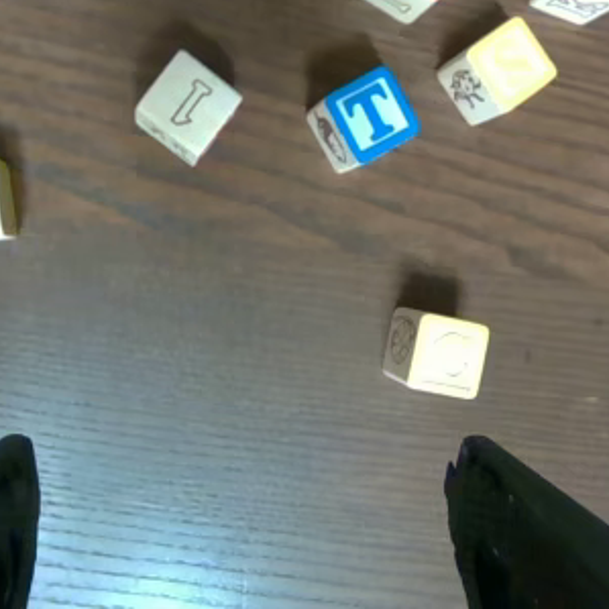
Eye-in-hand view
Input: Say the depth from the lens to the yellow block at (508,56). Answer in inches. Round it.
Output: 11 in.
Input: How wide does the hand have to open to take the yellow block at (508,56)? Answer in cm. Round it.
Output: 3 cm.
